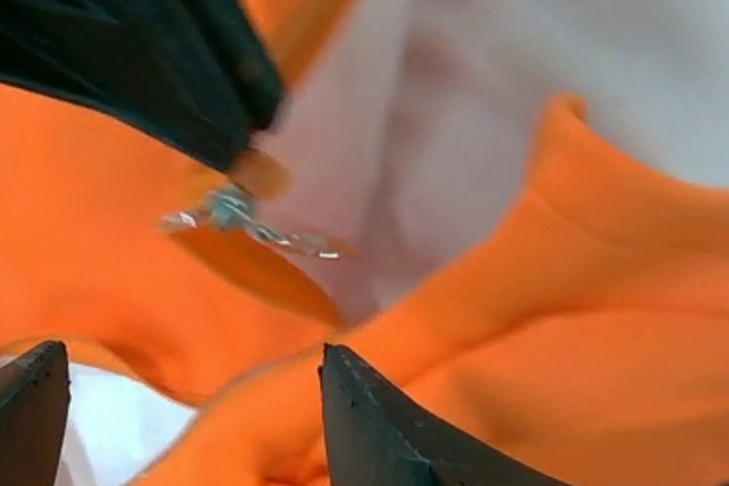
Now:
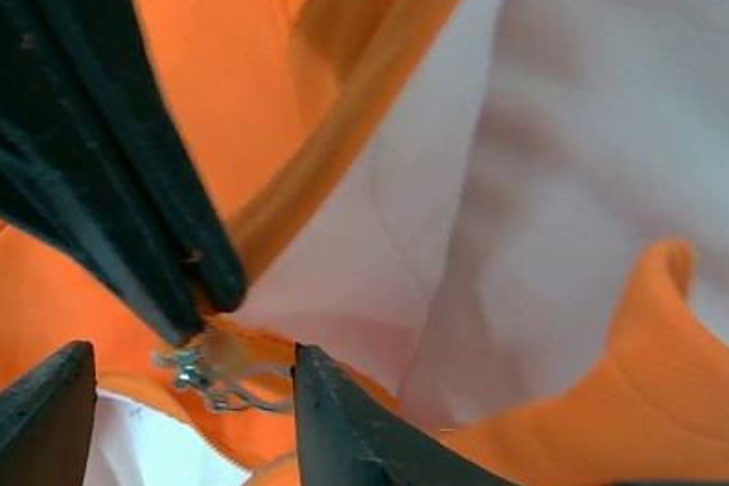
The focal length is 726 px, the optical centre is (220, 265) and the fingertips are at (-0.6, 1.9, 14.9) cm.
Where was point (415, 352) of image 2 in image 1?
[341, 265]
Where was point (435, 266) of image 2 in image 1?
[370, 171]
